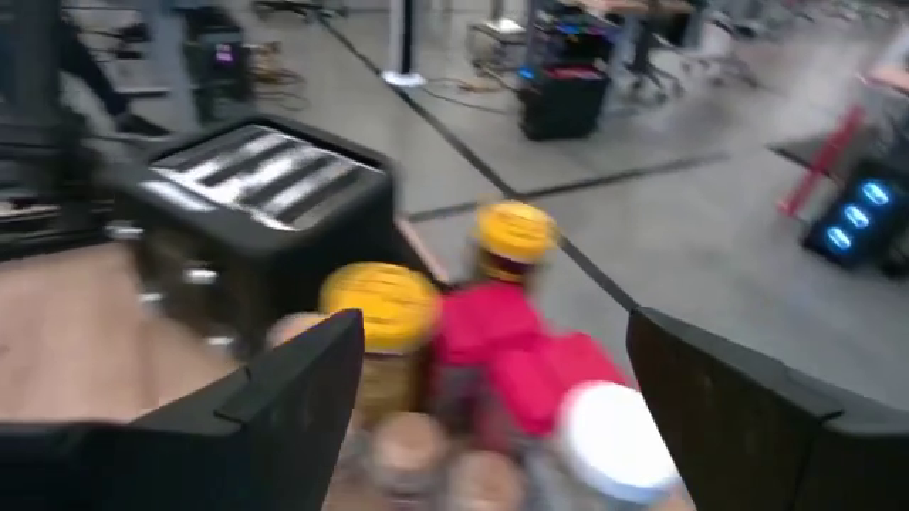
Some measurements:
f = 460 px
- the tan-lidded spice jar at (408,453) left or right of hand: Left.
- left-right and up-down from the tool axis to the white-lidded jar at (614,452): Right by 5.1 centimeters; down by 7.6 centimeters.
- the yellow-lidded jar at (379,288) fingertip range: 12.8 centimeters.
- gripper-frame up/down to the tan-lidded spice jar at (408,453): Down by 10.5 centimeters.
- the white-lidded jar at (614,452) along-axis offset from the fingertips: 4.1 centimeters.
